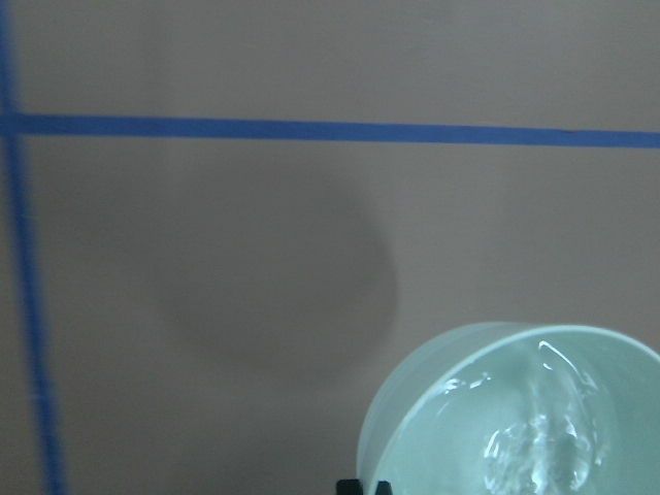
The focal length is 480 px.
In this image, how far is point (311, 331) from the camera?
0.887 feet

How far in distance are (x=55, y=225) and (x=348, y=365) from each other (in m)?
0.17

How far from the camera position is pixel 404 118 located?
0.874ft

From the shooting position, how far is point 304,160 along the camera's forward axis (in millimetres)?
260

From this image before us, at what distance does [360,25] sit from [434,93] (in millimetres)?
55

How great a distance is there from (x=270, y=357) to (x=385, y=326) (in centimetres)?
6.8

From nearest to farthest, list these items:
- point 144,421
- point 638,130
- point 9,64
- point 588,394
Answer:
1. point 588,394
2. point 9,64
3. point 144,421
4. point 638,130

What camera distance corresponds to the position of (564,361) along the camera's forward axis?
20.8 cm

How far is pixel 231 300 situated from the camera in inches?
10.28

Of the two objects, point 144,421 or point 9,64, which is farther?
point 144,421

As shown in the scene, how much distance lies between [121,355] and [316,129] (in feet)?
0.52

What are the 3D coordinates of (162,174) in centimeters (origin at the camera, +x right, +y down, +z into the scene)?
(-8.7, -3.9, 24.8)

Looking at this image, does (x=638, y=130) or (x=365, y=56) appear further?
(x=638, y=130)

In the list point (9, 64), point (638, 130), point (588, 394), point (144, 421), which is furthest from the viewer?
point (638, 130)

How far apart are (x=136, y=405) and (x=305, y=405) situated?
0.09m

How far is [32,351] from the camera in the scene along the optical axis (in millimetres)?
247

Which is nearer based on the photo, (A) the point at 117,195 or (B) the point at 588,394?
(B) the point at 588,394

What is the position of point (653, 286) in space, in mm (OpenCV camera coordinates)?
(207, 23, 305)

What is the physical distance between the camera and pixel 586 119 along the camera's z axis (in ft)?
0.94

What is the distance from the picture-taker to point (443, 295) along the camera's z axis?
0.28 metres

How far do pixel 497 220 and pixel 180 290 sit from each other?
184 mm

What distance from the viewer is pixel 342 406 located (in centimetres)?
27.8

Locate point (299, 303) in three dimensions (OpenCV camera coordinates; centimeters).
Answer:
(-1.7, 3.0, 26.8)
